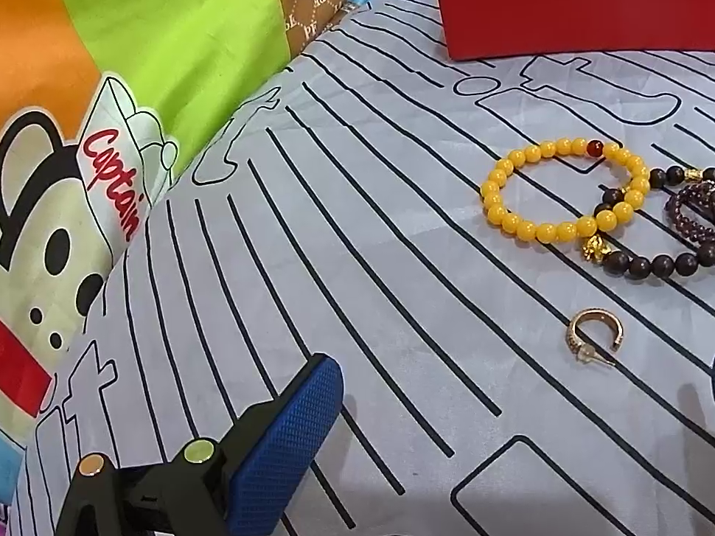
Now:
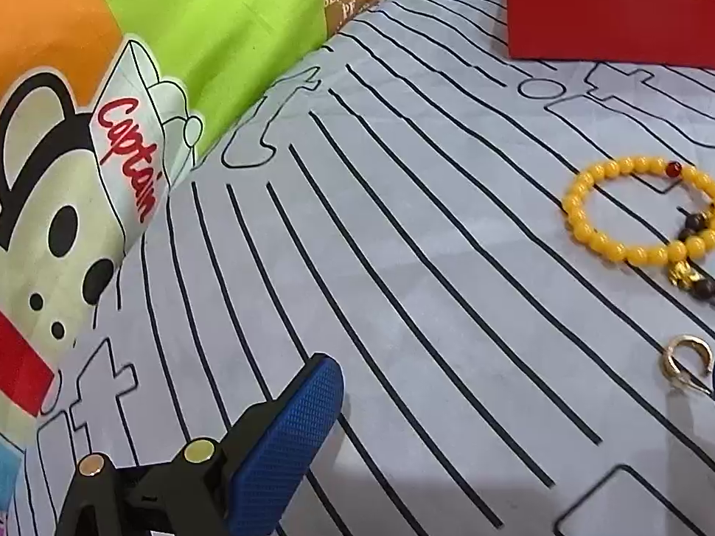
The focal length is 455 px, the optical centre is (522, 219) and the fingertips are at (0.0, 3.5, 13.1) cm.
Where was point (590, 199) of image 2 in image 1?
[509, 184]
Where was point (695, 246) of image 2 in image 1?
[605, 219]
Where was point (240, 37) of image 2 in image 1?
[207, 66]
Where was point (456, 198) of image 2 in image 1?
[386, 194]
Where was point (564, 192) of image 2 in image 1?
[484, 179]
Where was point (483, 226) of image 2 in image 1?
[407, 217]
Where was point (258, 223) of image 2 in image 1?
[218, 231]
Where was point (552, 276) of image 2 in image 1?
[466, 258]
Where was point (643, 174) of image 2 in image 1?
[566, 156]
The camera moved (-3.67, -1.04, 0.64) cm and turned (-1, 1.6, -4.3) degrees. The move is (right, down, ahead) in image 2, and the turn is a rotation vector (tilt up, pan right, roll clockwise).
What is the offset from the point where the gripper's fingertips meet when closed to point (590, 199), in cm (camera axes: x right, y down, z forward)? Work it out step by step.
Same point in image 1: (509, 184)
Lens distortion: small
Corrected for the turn = (509, 184) rotated by (1, -1.6, 4.3) degrees = (499, 175)
Parallax in x = 499 - 590 = -91 px
Pixels from centre = 499 - 522 = -23 px
Depth = (focal length * move right - pixels from centre * move ahead) / parallax = (455 * (-3.67) - (-23) * 0.64) / (-91) = (-1669.85 - (-14.72)) / (-91) = -1655.13 / (-91) = 18.2 cm
Right of the camera = (x - centre x) * depth / focal length = (590 - 522) * 18.2 / 455 = 2.7 cm
Down from the camera = (y - centre y) * depth / focal length = (199 - 219) * 18.2 / 455 = -0.8 cm
Offset = (right, down, depth) - fingertips = (2.7, -0.8, 18.2) - (0.0, 3.5, 13.1) = (2.7, -4.3, 5.1) cm
Is that point where the fingertips would close? no
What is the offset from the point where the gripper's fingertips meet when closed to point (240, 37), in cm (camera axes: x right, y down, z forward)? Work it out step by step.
Same point in image 1: (207, 66)
Lens distortion: too large to triangulate
Depth by eye: about 23.0 cm
Right of the camera: about -17.9 cm
Down from the camera: about -11.5 cm
Offset = (right, down, depth) - fingertips = (-17.9, -11.5, 23.0) - (0.0, 3.5, 13.1) = (-17.9, -15.0, 9.9) cm
Is that point where the fingertips would close? no
